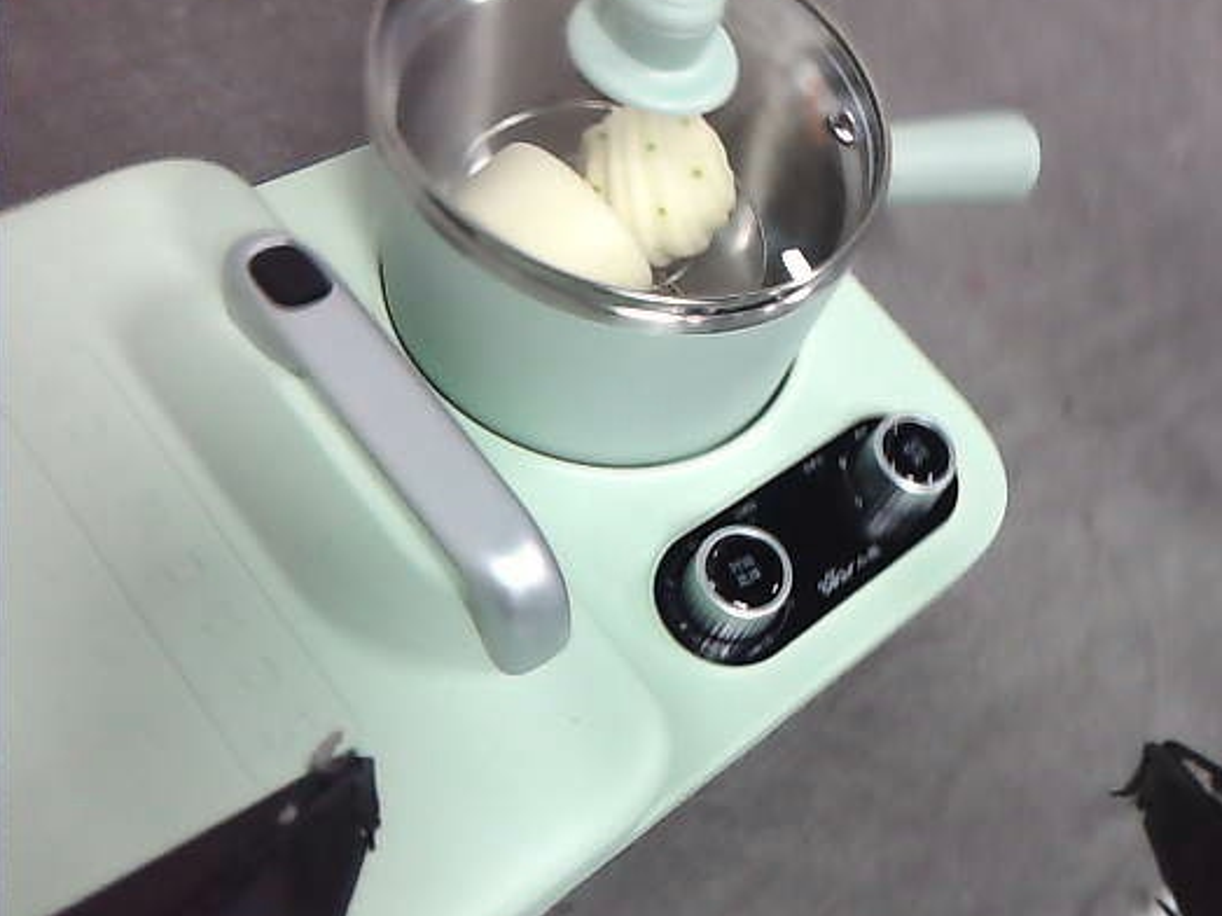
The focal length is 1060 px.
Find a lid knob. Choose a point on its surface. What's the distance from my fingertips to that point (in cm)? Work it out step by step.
Where the fingertips would meet: at (769, 781), depth ≈ 12.3 cm
Lid knob: at (646, 36), depth ≈ 28.7 cm
Ahead = object depth - fingertip depth = 28.7 - 12.3 = 16.4 cm
Right of the fingertips ≈ -3.2 cm
Down from the fingertips ≈ -16.2 cm
Total distance = √(ahead² + right² + down²) = √(16.4² + (-3.2)² + (-16.2)²) = 23.3 cm
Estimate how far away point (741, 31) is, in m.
0.36
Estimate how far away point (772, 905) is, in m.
0.37
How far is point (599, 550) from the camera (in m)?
0.35
